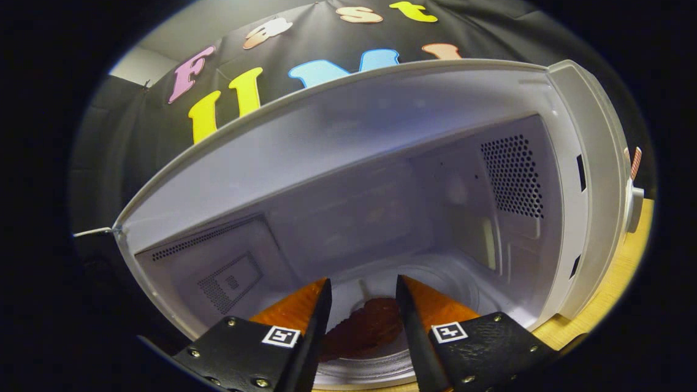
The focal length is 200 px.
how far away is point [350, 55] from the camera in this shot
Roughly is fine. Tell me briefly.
Estimated at 467 mm.
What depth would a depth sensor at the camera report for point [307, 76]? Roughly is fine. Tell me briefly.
That's 469 mm.
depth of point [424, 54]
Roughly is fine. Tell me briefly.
I'd say 458 mm.
